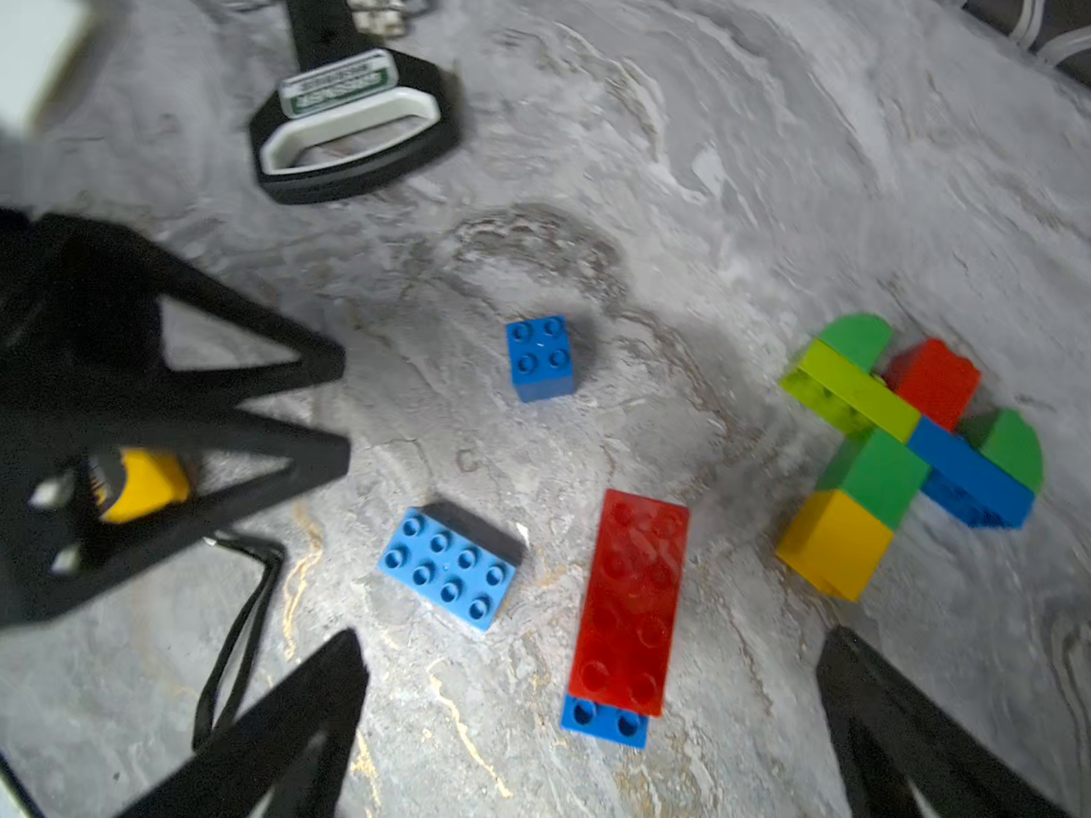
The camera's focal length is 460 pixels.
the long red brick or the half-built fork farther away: half-built fork
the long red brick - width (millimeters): 32
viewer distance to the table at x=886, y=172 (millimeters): 310
